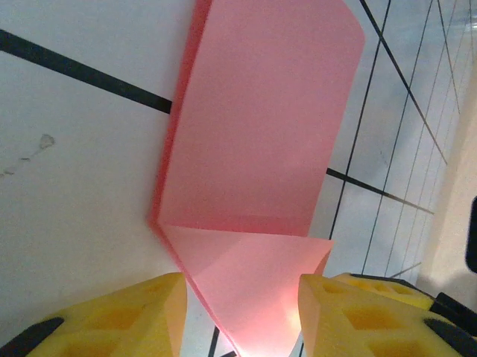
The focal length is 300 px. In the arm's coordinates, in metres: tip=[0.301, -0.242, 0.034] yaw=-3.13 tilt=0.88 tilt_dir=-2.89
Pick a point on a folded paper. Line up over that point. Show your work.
Folded paper: at (261, 126)
Going straight down, the gripper lands at: (202, 266)
Error right in the picture ~ 0.038 m
Error up in the picture ~ 0.047 m
Picture right, in the arm's axes = (cos(yaw), sin(yaw)) = (cos(-3.13), sin(-3.13)) = (-1.000, -0.012)
Picture up, in the arm's axes = (-sin(yaw), cos(yaw)) = (0.012, -1.000)
Move = error right * picture right + error up * picture up = 0.038 * (-1.000, -0.012) + 0.047 * (0.012, -1.000) = (-0.037, -0.047) m
Target = tip + move = (0.301, -0.242) + (-0.037, -0.047) = (0.264, -0.289) m
Length of the move = sqrt((-0.037)**2 + (-0.047)**2) = 0.060 m
Lined up to begin with (within 0.02 m)? 0.060 >= 0.02, so no
